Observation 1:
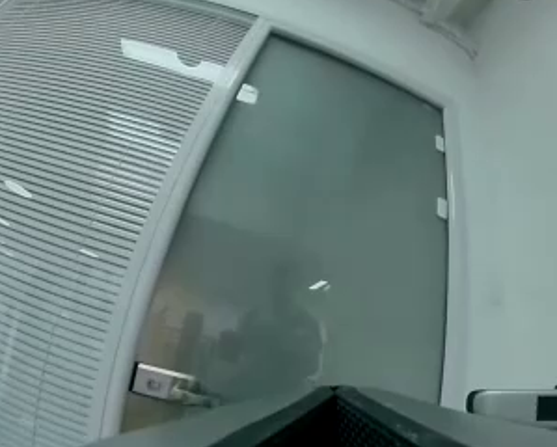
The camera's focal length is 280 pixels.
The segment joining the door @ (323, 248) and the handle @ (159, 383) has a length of 0.531 m.
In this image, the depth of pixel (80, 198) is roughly 0.651 m.
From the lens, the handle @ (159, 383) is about 0.570 m away.
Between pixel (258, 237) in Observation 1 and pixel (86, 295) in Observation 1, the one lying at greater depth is pixel (258, 237) in Observation 1.
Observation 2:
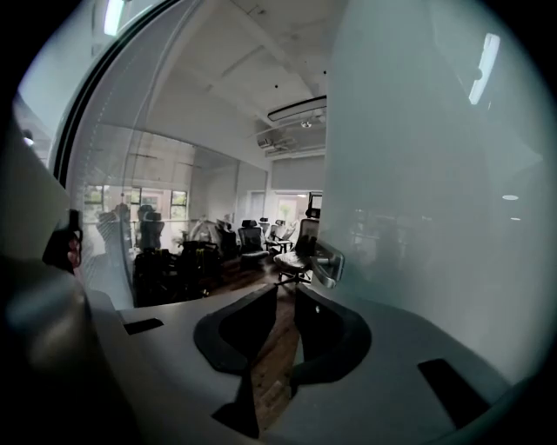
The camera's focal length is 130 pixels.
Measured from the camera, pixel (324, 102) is 1.550 m away.
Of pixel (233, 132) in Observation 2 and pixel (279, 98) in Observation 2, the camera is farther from pixel (233, 132) in Observation 2.
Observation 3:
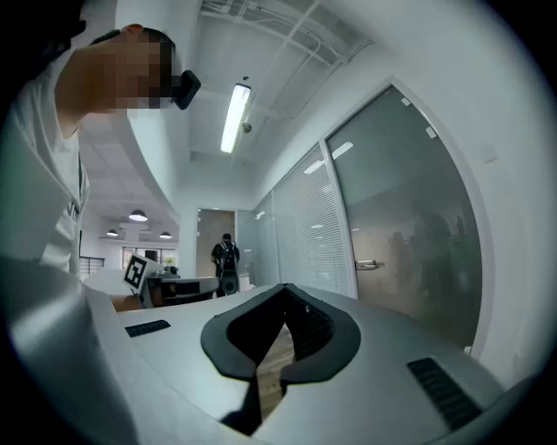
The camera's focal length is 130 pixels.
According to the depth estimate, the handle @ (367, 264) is 0.818 m from the camera.
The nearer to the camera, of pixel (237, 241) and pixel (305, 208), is pixel (305, 208).
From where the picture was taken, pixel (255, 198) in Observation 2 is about 3.914 m away.
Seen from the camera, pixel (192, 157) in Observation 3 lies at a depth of 2.738 m.
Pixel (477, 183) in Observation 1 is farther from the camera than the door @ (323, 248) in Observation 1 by 0.174 m.
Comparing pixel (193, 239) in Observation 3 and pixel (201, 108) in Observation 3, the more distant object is pixel (193, 239) in Observation 3.
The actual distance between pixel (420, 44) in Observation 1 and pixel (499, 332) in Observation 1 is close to 1.416 m.
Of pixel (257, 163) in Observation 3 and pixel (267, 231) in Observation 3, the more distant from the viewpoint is pixel (257, 163) in Observation 3.
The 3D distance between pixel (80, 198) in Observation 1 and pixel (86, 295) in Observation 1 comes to 0.239 m.
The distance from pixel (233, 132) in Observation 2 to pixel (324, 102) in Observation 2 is 2.289 m.
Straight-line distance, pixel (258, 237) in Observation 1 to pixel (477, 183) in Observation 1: 0.877 m.
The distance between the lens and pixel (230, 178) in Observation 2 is 3.155 m.
